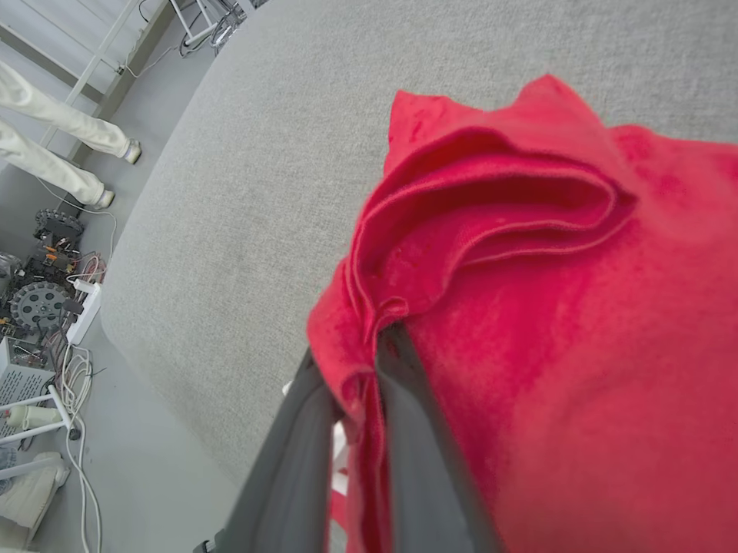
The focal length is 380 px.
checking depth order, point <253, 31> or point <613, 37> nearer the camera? Point <613, 37>.
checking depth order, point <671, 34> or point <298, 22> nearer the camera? Point <671, 34>.
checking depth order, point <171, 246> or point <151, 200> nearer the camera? Point <171, 246>.
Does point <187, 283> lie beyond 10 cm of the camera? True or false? True.
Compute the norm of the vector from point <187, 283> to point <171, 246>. About 6.0 cm.
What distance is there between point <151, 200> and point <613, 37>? About 42.6 cm.
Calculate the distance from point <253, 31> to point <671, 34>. About 41.9 cm.
